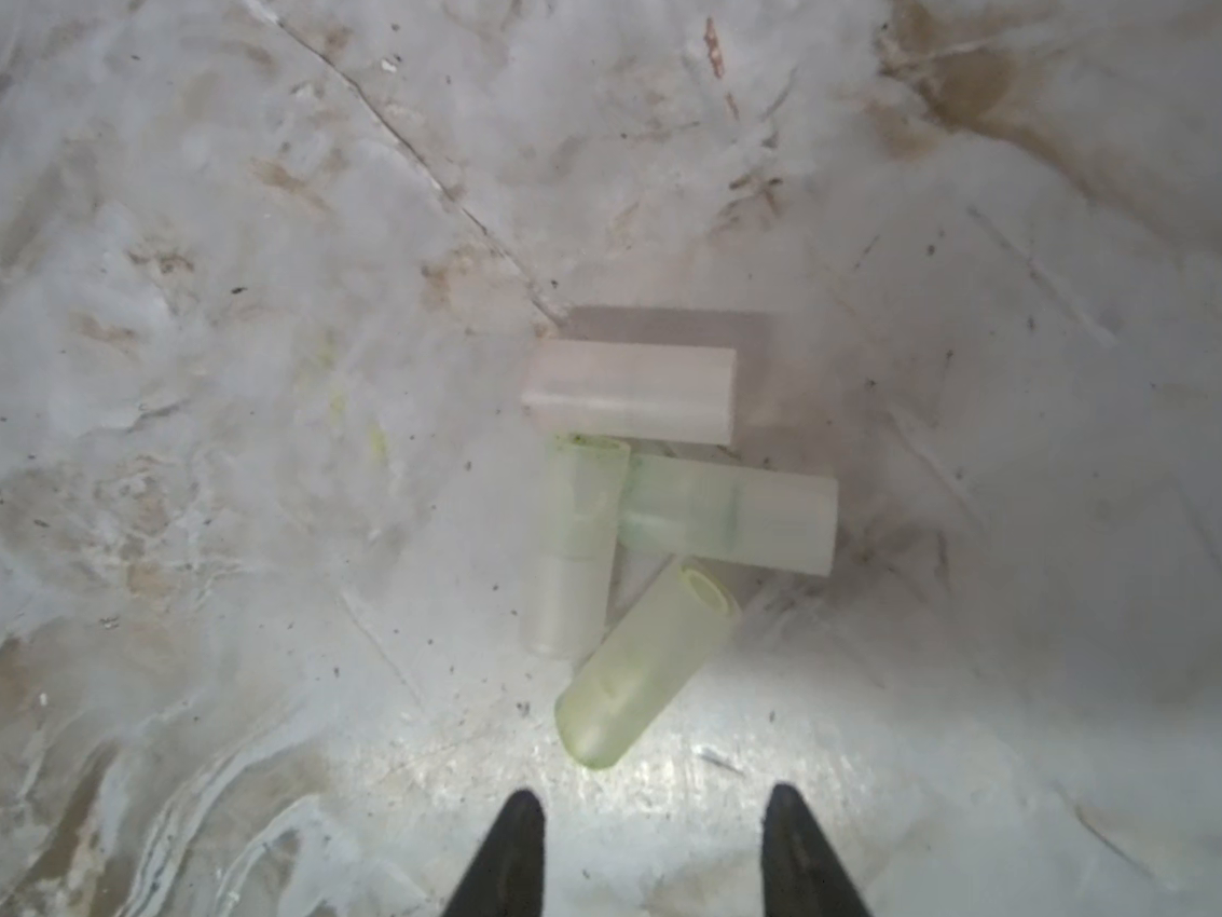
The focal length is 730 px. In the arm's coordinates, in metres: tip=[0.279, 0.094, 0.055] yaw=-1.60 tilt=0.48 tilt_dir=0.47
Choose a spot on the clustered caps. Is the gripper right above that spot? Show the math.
Clustered caps: pixel (643, 534)
Where the gripper would land: (700, 690)
Offset right in the picture ≈ -0.009 m
Offset up in the picture ≈ 0.030 m
Picture right, in the arm's axes = (cos(yaw), sin(yaw)) = (cos(-1.60), sin(-1.60)) = (-0.029, -1.000)
Picture up, in the arm's axes = (-sin(yaw), cos(yaw)) = (1.000, -0.029)
Move = offset right × picture right + offset up × picture up = -0.009 × (-0.029, -1.000) + 0.030 × (1.000, -0.029) = (0.030, 0.008) m
New position = tip + move = (0.279, 0.094) + (0.030, 0.008) = (0.309, 0.102) m
Distance to move = √(0.030² + 0.008²) = 0.031 m
Lined up (within 0.02 m)? 0.031 ≥ 0.02, so no
